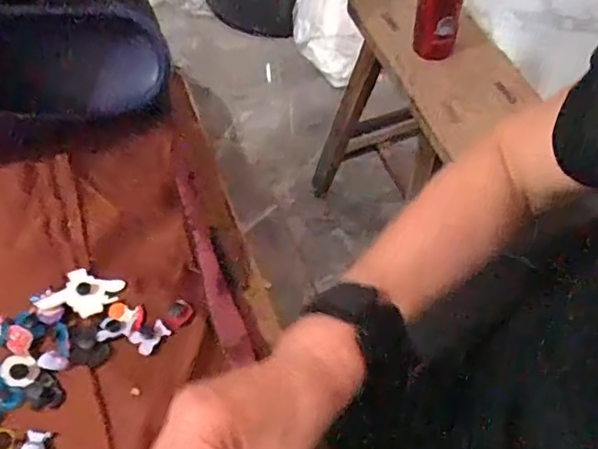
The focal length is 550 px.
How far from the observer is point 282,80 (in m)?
1.268

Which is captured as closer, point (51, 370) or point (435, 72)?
point (51, 370)

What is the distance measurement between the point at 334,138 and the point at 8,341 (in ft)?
2.449

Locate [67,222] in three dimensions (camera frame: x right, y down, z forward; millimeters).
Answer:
(-187, 0, 468)

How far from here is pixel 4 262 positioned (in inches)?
18.19

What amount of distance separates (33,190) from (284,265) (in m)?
0.632

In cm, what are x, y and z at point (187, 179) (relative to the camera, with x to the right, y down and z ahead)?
(-9.3, -3.7, 48.1)

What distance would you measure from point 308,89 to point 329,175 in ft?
0.784

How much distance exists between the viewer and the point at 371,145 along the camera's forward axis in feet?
3.496

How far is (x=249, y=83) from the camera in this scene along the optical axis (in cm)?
128.8

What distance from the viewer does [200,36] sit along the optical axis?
1333mm

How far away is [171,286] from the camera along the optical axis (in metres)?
0.429

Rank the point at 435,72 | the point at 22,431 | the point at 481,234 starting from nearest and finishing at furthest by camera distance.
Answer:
1. the point at 481,234
2. the point at 22,431
3. the point at 435,72

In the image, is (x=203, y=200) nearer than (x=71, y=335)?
No

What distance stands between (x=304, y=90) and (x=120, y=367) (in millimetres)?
962

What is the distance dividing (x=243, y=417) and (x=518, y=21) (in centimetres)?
112.1

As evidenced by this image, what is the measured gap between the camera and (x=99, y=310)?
41.8cm

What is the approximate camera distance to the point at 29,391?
38.8 cm

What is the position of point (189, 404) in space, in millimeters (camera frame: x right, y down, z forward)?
(-52, 86, 263)

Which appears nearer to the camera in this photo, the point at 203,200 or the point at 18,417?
the point at 18,417

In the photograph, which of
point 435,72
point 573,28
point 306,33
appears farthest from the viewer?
point 306,33

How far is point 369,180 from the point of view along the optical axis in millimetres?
1142

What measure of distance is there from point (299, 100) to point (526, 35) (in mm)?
497
